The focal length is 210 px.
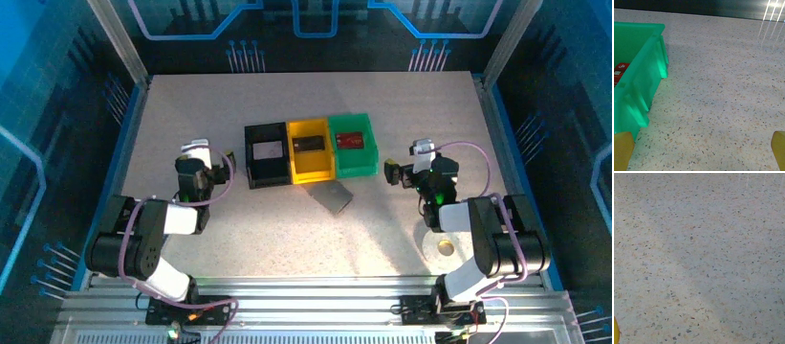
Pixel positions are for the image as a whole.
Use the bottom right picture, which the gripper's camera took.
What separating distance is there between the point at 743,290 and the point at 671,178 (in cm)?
23.7

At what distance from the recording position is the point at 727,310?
189 millimetres

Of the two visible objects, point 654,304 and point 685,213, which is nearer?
point 654,304

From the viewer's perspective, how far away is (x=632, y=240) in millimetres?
255

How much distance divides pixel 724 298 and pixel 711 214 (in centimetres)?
12.7

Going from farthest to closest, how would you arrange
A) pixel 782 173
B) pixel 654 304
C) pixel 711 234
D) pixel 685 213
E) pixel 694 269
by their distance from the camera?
pixel 782 173 > pixel 685 213 > pixel 711 234 > pixel 694 269 > pixel 654 304

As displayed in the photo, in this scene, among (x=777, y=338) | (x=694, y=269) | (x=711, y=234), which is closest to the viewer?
(x=777, y=338)

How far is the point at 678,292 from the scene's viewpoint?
20.4 centimetres

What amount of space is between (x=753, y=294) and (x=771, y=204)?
6.06 inches

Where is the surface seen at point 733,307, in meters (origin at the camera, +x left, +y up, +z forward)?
(-0.030, -0.044, 0.190)

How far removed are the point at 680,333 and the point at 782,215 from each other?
0.20 meters

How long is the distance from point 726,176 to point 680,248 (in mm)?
179

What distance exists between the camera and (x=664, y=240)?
9.94 inches

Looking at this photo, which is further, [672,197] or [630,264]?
[672,197]

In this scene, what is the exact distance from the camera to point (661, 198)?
31.3cm

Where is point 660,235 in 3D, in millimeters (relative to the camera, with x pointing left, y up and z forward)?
(45, 27, 259)

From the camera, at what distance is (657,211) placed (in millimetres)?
292

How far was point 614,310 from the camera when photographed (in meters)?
0.20

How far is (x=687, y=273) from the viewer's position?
219mm

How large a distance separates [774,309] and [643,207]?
215 mm

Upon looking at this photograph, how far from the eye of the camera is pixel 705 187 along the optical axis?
329 millimetres

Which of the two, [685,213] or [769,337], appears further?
[685,213]

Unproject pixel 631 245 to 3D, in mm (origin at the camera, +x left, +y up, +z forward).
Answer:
(77, 15, 250)
